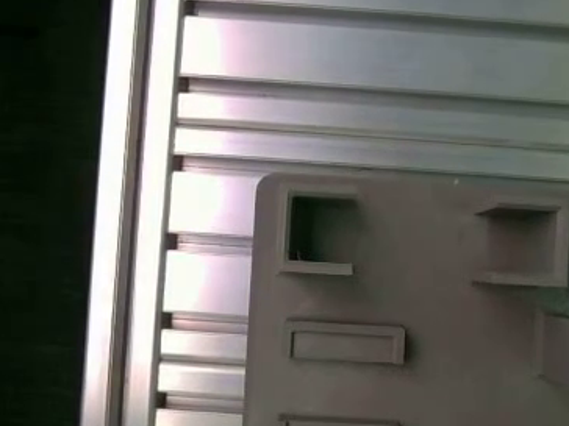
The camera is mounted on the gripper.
Depth of the grey tray at (449, 330) from the viewer, in cm?
Answer: Somewhere near 29.7 cm.
What's the depth to the spot at (235, 297), in cm?
Answer: Looks like 31.1 cm.
Can you estimate how far the spot at (233, 58) is from the grey tray at (449, 330), in cm?
Answer: About 17.4 cm, straight-line.
Is the spot at (19, 139) at a shallower depth than the spot at (502, 359)?
Answer: No
quick q: the spot at (429, 33) under 10 cm from the cam?
Answer: No
Range to the spot at (194, 353), in cm?
Answer: Roughly 31.1 cm from the viewpoint.
